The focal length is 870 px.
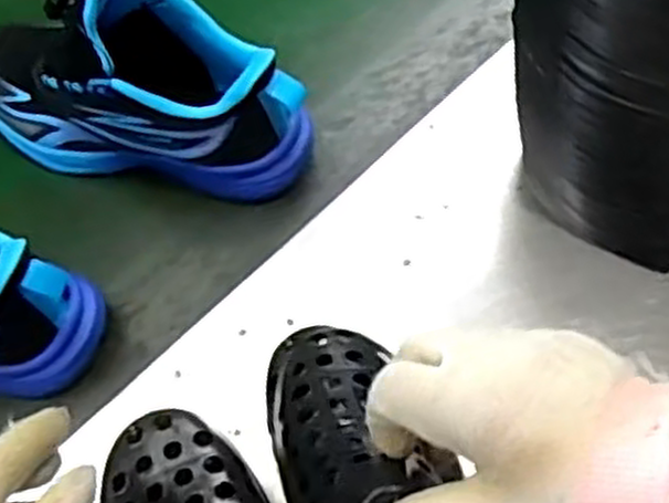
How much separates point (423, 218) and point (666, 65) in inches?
7.28

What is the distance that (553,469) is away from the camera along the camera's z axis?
28.3 centimetres

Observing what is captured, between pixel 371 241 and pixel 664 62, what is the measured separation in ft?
0.683

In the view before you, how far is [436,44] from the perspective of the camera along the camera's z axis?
63.5 cm

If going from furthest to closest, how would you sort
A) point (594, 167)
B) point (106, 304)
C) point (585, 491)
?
point (106, 304) > point (594, 167) > point (585, 491)

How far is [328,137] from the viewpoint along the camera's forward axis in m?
0.594

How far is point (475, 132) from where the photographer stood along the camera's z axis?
560 mm

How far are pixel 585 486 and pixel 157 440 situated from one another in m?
0.226

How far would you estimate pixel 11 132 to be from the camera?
1.940ft

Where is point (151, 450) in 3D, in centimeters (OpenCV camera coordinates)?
(-8.7, 9.5, 42.7)

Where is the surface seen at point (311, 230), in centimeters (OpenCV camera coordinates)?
(-1.4, -1.3, 55.4)

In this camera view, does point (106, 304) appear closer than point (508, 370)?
No

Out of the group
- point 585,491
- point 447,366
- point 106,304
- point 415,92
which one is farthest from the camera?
point 415,92

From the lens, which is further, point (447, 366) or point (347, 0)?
point (347, 0)

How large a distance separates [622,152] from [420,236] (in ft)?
0.443

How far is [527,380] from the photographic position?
29.5 centimetres

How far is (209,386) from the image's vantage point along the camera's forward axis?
0.493m

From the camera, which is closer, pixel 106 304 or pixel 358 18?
pixel 106 304

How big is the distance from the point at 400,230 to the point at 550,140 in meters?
0.106

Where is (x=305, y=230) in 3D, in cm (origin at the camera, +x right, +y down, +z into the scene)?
(-1.8, -1.3, 55.5)

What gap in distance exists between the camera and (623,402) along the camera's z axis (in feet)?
0.953

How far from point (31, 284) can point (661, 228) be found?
13.34 inches

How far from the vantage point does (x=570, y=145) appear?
482 millimetres
